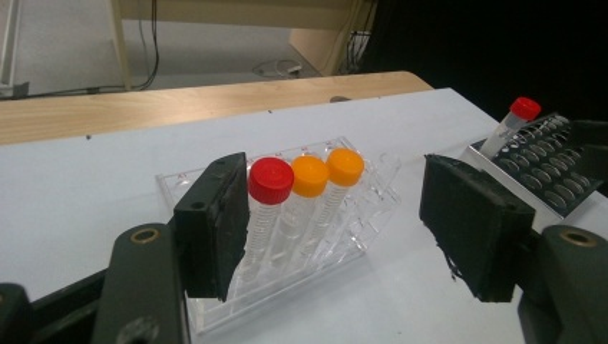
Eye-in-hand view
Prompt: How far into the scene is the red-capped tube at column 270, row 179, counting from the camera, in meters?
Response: The depth is 0.139 metres.

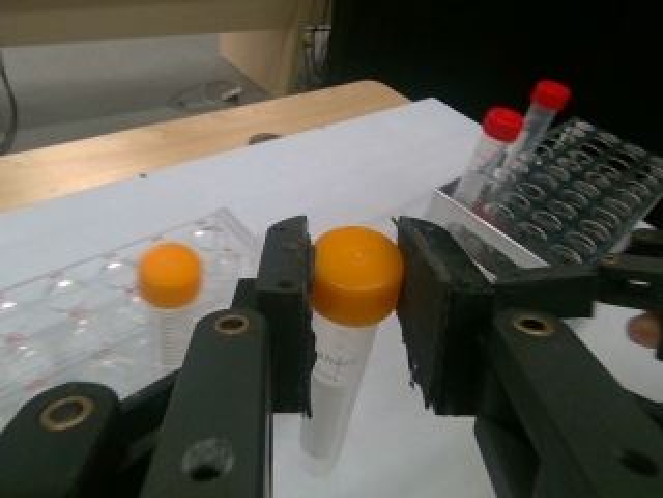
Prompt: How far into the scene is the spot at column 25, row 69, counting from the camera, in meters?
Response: The depth is 1.793 metres.

